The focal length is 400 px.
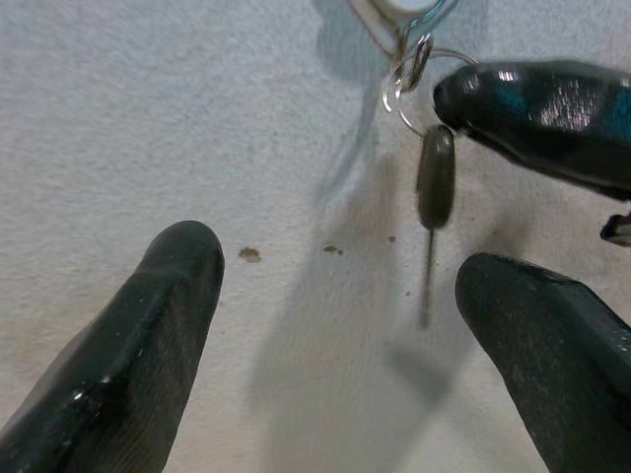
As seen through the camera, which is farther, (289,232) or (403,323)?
(403,323)

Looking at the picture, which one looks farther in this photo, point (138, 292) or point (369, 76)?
point (369, 76)

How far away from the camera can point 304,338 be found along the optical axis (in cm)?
19.5

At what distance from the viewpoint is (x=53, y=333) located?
0.158 m

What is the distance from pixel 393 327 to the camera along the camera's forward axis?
0.206 metres

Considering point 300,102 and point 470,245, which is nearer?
point 300,102

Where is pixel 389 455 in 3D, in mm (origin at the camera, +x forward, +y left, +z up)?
(259, -48, -145)

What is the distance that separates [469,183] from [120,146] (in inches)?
5.50

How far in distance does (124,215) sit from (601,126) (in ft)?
0.505

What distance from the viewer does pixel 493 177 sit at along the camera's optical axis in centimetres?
17.6

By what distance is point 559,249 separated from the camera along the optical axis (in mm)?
204

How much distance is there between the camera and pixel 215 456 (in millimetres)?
219

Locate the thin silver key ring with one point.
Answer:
(407,85)

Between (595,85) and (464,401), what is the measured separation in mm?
204

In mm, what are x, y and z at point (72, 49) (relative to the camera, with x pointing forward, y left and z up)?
(117, 72, 55)

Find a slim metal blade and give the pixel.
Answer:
(429,271)

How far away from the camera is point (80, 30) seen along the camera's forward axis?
0.115 metres

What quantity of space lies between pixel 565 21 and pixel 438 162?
7.5 centimetres

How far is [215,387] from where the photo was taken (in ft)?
0.644
